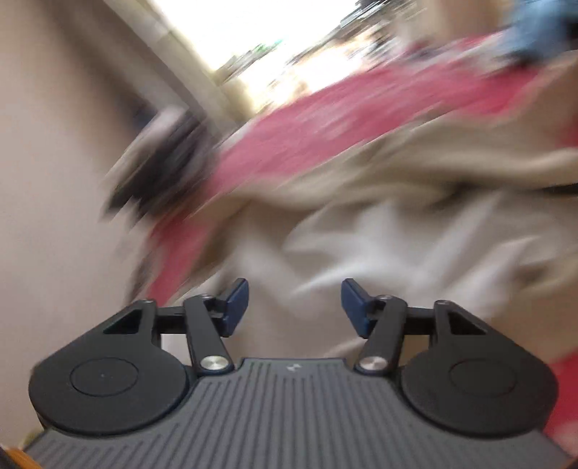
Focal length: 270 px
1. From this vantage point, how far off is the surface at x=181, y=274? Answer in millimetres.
about 534mm
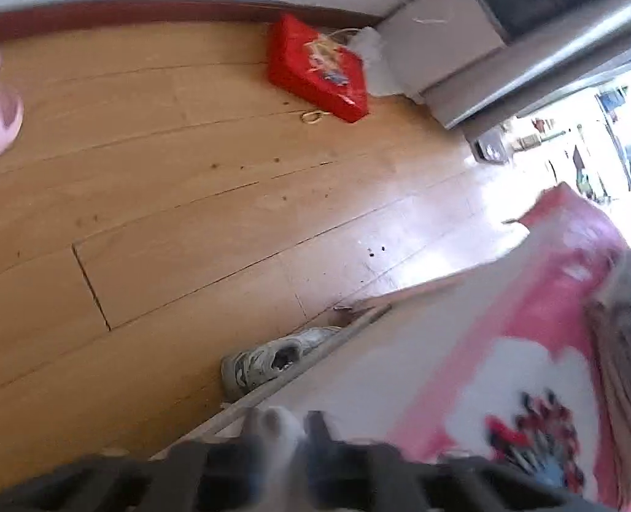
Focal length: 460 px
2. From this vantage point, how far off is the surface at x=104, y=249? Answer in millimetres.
about 602mm
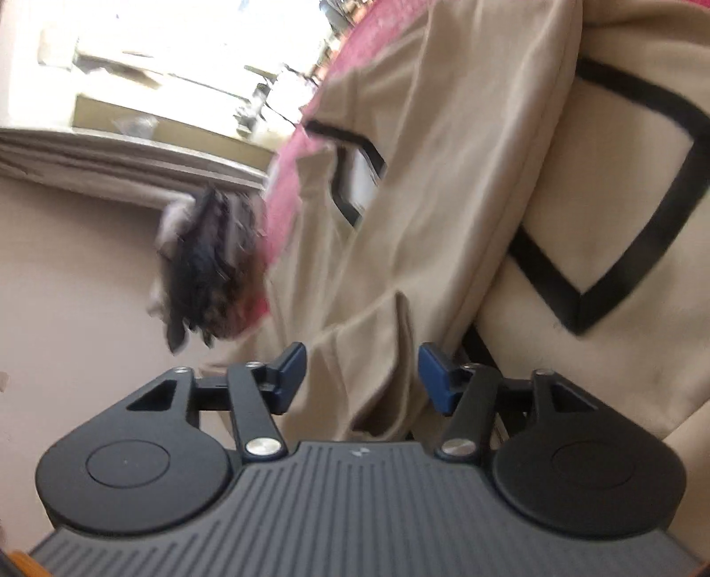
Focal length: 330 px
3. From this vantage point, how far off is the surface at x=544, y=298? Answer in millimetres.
about 132mm
